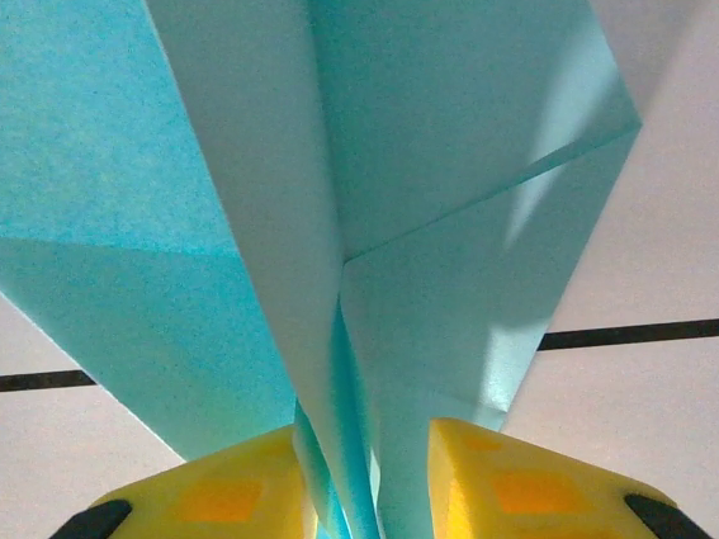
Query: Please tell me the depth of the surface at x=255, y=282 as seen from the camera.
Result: 10.0 centimeters
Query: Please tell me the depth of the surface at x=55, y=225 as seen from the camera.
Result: 10.3 centimeters
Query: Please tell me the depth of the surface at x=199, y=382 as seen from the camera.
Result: 10.9 centimeters
